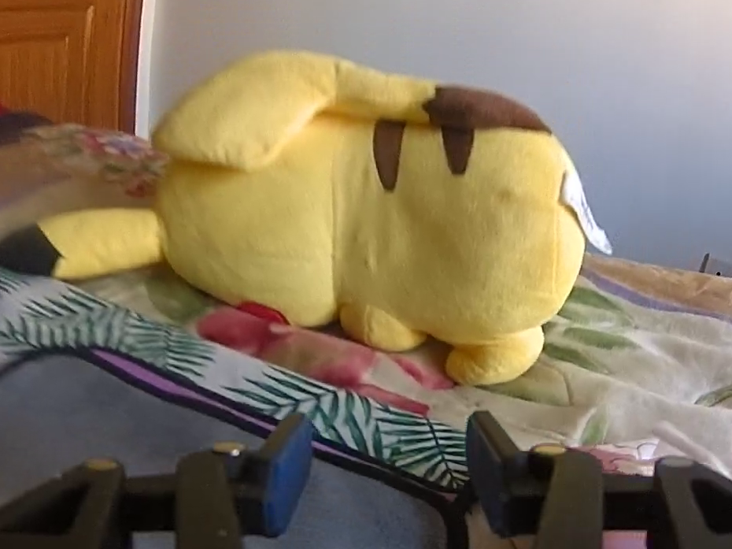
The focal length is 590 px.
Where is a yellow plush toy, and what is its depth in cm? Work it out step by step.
Pixel: (325, 188)
Endpoints: (285, 316), (350, 63)
Size in the image = sqrt((350 - 285)^2 + (316 - 63)^2) = 261 px
Actual size ≈ 21.8 cm
Distance = focal length * actual size / size in the image = 590 * 21.8 / 261 = 49.3 cm
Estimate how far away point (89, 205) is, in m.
0.634
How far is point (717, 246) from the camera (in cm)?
129.4
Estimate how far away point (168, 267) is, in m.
0.515
